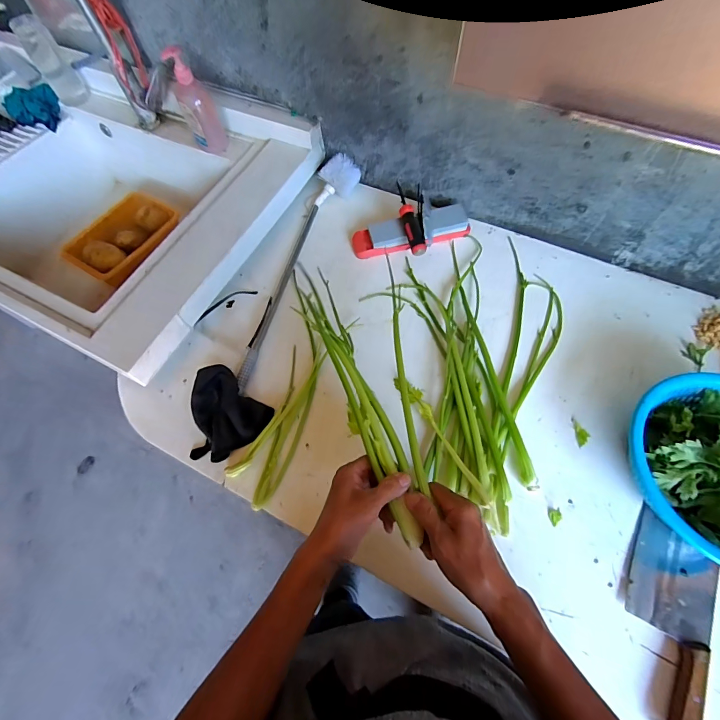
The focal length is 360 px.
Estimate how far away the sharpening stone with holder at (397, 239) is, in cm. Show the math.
Edges: (350, 240), (466, 215)
True span ≈ 24.3 cm
Span in pixels = sqrt((466 - 350)^2 + (240 - 215)^2) = 119 px
Depth = focal length * true span / span in pixels = 360 * 24.3 / 119 = 73.5 cm
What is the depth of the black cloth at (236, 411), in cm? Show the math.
Edges: (217, 364), (217, 463)
True span ≈ 16.6 cm
Span in pixels = 463 - 364 = 99 px
Depth = focal length * true span / span in pixels = 360 * 16.6 / 99 = 60.4 cm
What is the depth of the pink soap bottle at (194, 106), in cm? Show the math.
Edges: (167, 47), (221, 154)
True span ≈ 24.7 cm
Span in pixels = sqrt((221 - 167)^2 + (154 - 47)^2) = 120 px
Depth = focal length * true span / span in pixels = 360 * 24.7 / 120 = 74.1 cm
